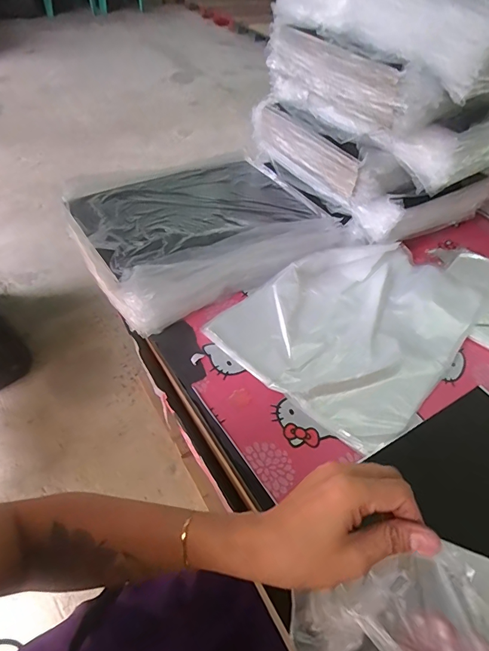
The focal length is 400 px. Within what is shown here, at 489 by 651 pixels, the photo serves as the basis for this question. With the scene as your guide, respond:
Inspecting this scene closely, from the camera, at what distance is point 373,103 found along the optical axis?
0.590 metres

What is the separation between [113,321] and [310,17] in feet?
4.589

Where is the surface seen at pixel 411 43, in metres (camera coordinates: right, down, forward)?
(0.235, -0.397, 0.564)

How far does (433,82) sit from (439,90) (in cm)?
1.3

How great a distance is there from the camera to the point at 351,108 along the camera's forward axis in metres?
0.621

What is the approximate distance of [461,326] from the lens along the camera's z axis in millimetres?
649

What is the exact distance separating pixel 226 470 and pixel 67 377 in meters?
1.292

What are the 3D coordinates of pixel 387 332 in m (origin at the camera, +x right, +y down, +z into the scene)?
(0.226, 0.011, 0.636)

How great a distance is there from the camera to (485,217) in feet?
3.043

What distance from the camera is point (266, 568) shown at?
27.0 centimetres

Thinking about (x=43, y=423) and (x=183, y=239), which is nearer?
(x=183, y=239)

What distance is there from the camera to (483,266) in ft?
2.489

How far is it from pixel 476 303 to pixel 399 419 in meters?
0.289

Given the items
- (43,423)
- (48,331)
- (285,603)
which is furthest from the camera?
(48,331)

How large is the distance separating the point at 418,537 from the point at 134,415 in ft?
4.398

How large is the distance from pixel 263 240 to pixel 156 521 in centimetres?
43.7

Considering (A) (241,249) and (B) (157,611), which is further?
(A) (241,249)

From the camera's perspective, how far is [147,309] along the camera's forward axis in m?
0.553

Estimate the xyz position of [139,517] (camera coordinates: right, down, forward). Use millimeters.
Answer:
(-87, 160, 333)

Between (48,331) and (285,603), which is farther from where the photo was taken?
(48,331)

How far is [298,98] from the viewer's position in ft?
2.498

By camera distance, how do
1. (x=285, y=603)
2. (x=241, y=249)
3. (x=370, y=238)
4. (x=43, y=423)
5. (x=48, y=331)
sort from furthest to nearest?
1. (x=48, y=331)
2. (x=43, y=423)
3. (x=370, y=238)
4. (x=241, y=249)
5. (x=285, y=603)

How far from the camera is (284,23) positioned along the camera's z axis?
26.23 inches
